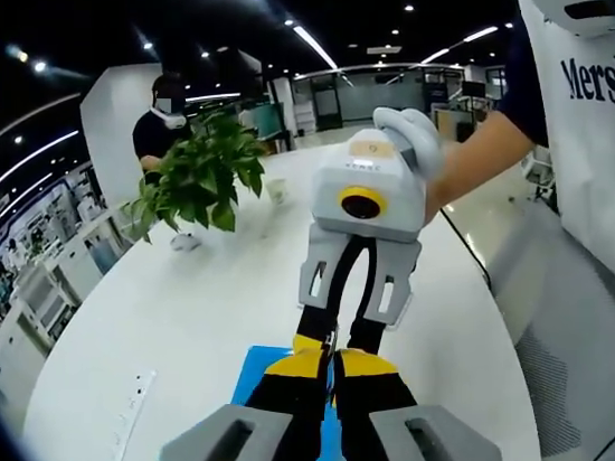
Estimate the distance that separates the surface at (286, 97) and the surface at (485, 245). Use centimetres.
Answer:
595.6 centimetres
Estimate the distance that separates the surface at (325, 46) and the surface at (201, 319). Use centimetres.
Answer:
587.4 centimetres
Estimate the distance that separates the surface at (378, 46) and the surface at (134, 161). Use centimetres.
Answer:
553.1 centimetres
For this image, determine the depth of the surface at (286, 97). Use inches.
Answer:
224.2 inches
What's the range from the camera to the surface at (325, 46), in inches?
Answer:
166.3 inches
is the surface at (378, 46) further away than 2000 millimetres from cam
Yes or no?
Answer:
yes
